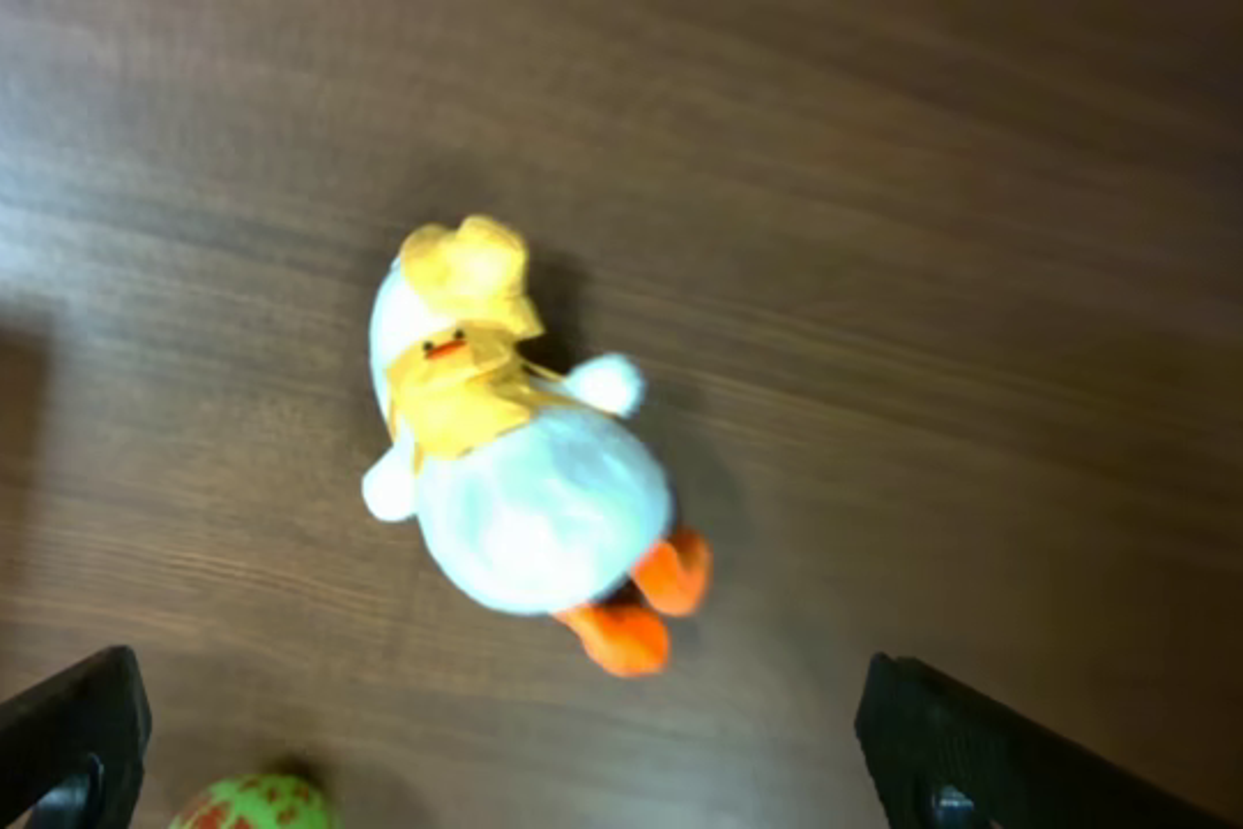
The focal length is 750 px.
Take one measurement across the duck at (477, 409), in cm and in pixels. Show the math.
Physical size ≈ 16.6 cm
Endpoints: (376, 294), (665, 623)
Size in pixels = √((665 − 376)² + (623 − 294)²) = 438 px
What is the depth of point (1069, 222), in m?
0.286
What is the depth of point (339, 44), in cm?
26.2
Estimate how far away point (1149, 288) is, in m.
0.291
